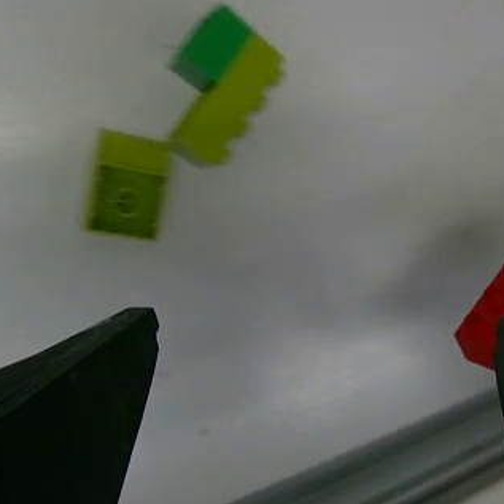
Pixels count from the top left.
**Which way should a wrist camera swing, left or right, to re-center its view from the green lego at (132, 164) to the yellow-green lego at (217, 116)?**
right

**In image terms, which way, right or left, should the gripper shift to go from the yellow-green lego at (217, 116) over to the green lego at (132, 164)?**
left

